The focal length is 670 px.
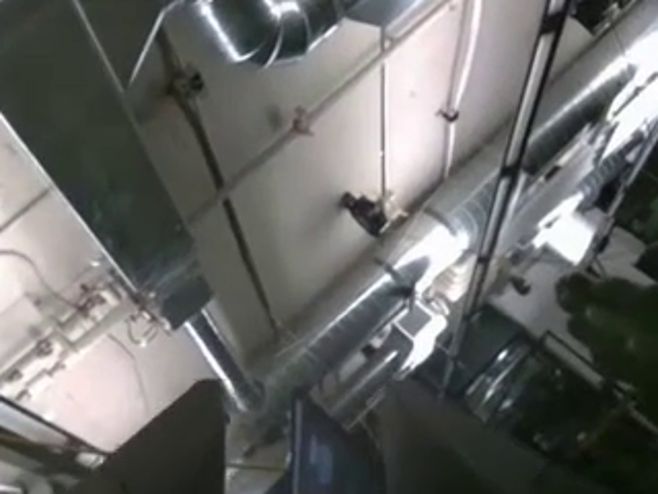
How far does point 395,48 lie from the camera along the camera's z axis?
12.639 ft

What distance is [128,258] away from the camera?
270.4 cm

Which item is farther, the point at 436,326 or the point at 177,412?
the point at 436,326

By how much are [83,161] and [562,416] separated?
16.485ft

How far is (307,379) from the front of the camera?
540.0 cm

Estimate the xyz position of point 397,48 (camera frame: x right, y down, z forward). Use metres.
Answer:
(0.365, -1.095, 3.877)

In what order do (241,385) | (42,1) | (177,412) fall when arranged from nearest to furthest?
(177,412) → (42,1) → (241,385)

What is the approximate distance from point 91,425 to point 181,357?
0.701 meters

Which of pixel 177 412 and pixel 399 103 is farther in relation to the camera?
pixel 399 103

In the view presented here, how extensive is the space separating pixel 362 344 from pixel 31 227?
130.48 inches

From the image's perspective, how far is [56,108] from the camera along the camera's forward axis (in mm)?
1975

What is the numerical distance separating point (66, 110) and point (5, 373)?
170.5cm

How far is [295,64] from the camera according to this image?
3382mm

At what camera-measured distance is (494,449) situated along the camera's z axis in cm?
8.1

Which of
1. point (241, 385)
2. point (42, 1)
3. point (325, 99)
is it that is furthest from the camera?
point (241, 385)

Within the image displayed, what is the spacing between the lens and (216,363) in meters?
4.419

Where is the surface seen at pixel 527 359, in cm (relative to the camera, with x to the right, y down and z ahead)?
(175.8, 101.9, 620.9)

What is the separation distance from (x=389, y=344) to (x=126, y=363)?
106.29 inches

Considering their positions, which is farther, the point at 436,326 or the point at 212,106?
the point at 436,326

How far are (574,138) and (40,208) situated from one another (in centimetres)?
429.9

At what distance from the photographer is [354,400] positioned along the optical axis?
5886 mm

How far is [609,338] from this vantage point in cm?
37.1

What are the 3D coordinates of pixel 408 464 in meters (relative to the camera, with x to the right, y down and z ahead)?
(0.011, 0.030, 0.093)
